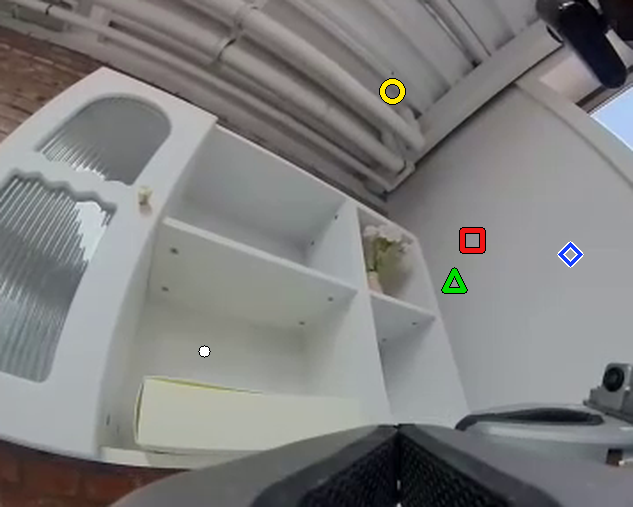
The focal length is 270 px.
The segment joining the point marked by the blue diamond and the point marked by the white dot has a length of 1.125 metres.
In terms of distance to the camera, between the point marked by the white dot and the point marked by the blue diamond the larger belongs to the point marked by the blue diamond.
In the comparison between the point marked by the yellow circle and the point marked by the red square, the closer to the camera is the point marked by the red square.
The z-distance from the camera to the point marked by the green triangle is 1.051 metres.
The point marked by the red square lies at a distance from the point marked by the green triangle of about 0.203 metres.
